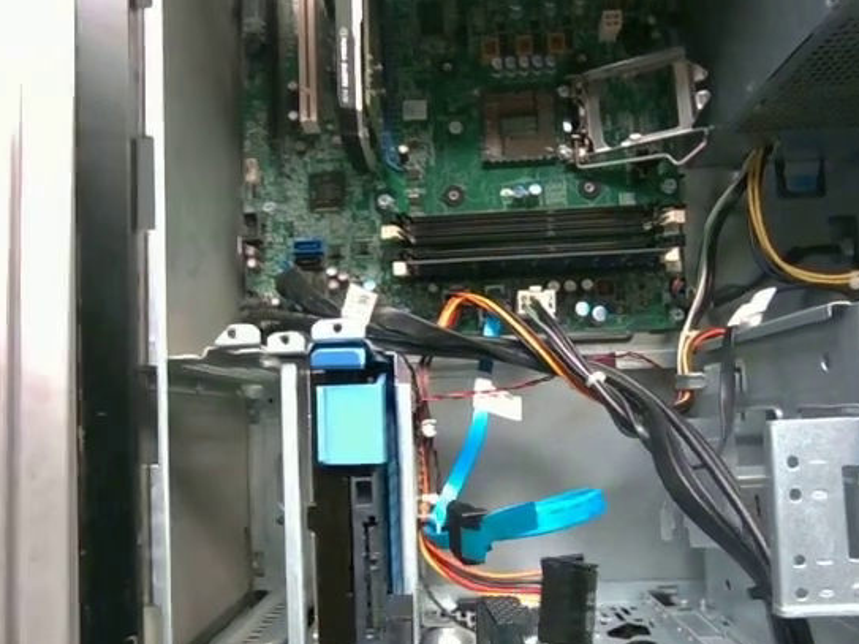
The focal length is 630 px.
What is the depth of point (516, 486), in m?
0.36
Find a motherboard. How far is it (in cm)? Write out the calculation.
Location: (522, 138)
Opposite edges: (243, 158), (674, 164)
Size in the image = sqrt((674 - 243)^2 + (164 - 158)^2) = 431 px
Real size: about 24.5 cm
Depth = focal length * real size / size in the image = 630 * 24.5 / 431 = 35.8 cm
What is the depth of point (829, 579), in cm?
19.3
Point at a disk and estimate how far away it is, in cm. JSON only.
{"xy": [351, 472], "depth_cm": 21.4}
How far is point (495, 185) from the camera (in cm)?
35.6
